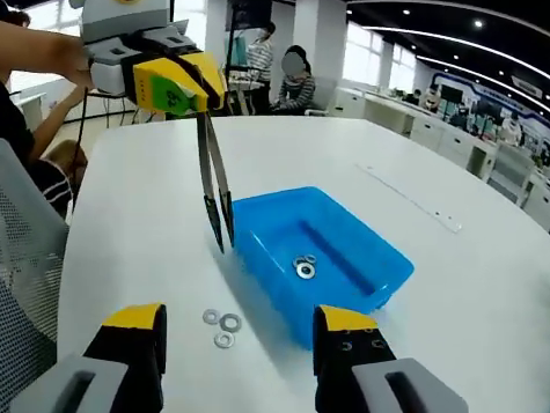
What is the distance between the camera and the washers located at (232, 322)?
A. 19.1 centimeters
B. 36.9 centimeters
A
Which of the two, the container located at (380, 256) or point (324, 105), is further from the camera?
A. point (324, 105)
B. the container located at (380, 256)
A
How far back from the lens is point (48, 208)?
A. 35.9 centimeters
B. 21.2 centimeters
B
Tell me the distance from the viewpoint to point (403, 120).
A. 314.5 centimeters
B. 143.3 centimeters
A
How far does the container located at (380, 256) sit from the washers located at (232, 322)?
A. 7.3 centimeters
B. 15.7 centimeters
B
